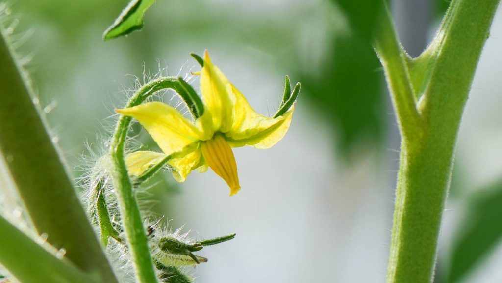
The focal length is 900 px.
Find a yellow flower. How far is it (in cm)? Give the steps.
Location: (208, 128)
Opposite edges: (126, 157), (293, 109)
Size in the image = √((293 − 126)² + (157 − 109)²) = 174 px
True size ≈ 2.5 cm
Depth = focal length × true size ÷ size in the image = 900 × 2.5 ÷ 174 = 12.9 cm
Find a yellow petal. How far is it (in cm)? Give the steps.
Location: (164, 126)
Opposite edges: (115, 109), (193, 142)
Size in the image = √((193 − 115)² + (142 − 109)²) = 85 px
True size ≈ 1.1 cm
Depth = focal length × true size ÷ size in the image = 900 × 1.1 ÷ 85 = 11.6 cm
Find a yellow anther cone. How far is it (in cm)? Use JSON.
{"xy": [222, 160], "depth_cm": 12.8}
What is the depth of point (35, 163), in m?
0.097
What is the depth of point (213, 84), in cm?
12.1
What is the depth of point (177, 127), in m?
0.123
